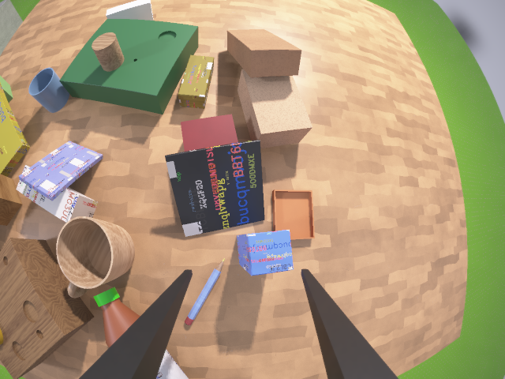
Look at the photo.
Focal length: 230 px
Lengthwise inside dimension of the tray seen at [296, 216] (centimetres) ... 6.0
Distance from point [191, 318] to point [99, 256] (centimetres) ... 13.8
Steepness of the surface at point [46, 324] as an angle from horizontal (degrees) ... 0
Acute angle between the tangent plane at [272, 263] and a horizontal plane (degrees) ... 0
